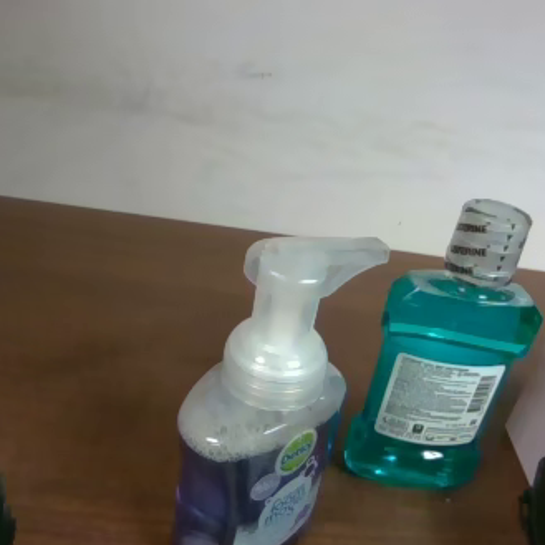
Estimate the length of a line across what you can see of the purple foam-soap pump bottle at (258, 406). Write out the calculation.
True size ~ 6.5 cm
Edges: (193, 387), (336, 429)
Size in the image = sqrt((336 - 193)**2 + (429 - 387)**2) = 149 px
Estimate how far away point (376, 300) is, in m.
0.521
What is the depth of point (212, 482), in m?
0.210
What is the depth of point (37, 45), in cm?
53.5
